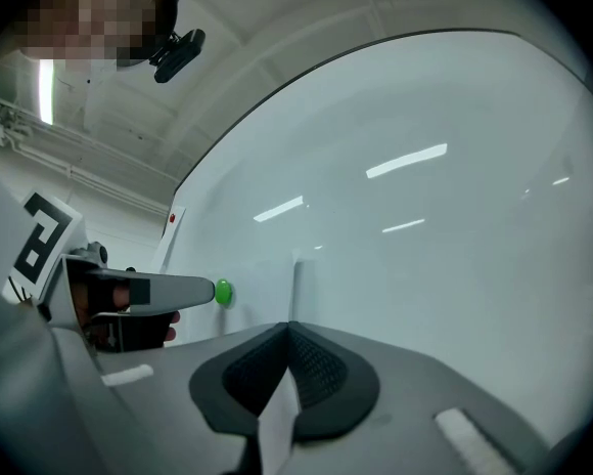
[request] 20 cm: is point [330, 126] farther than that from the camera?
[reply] No.
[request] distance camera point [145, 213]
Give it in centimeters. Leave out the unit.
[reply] 230.0
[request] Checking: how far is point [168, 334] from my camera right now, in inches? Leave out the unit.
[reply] 4.6
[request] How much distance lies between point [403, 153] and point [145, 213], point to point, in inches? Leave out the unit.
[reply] 149.9
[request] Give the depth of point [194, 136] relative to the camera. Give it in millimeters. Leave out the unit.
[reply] 1928
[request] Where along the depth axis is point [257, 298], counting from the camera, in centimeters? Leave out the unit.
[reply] 13.6
